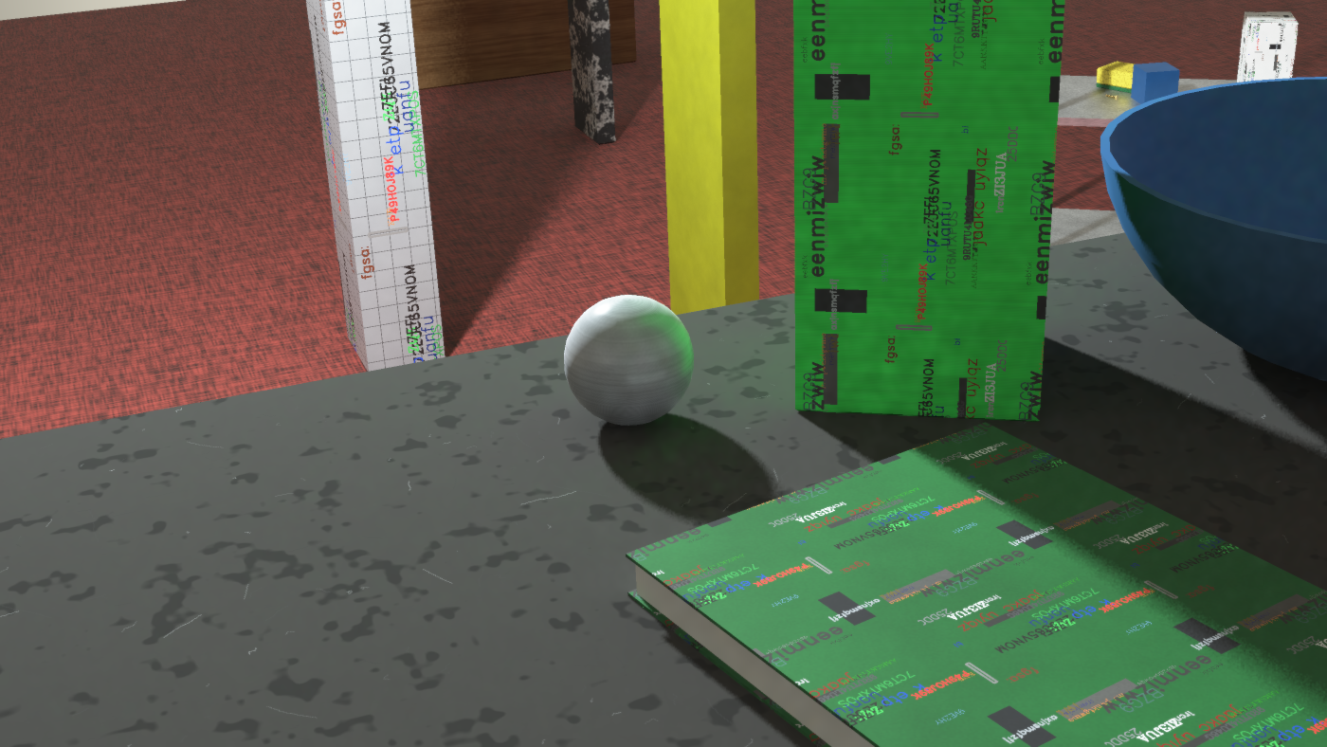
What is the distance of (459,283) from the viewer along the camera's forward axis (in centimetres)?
259.4

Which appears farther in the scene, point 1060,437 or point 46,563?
point 1060,437

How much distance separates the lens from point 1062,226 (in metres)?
2.70

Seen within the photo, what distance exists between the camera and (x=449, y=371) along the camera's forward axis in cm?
56.2

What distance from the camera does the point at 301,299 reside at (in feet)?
8.40

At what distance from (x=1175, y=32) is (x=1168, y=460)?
12.032 feet

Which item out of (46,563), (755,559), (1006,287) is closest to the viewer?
(755,559)

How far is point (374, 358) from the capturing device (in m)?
2.28

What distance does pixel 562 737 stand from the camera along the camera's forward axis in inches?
14.78

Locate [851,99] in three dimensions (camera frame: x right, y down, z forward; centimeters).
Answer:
(5.4, -7.8, 47.9)

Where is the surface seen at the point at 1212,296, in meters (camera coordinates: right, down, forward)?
(0.164, -0.023, 0.502)

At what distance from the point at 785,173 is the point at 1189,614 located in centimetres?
268.4

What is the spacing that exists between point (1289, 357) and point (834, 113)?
15.7cm

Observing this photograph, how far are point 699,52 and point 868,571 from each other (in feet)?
5.14

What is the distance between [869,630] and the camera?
1.272 ft

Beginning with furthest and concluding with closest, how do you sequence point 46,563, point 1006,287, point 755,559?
1. point 1006,287
2. point 46,563
3. point 755,559

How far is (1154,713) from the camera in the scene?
0.35 meters

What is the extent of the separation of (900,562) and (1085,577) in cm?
4.4

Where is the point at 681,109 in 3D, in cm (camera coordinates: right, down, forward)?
(2.1, -31.5, 200.9)

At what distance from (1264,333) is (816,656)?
0.20 m

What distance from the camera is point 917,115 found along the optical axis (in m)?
0.48

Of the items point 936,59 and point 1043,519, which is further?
point 936,59
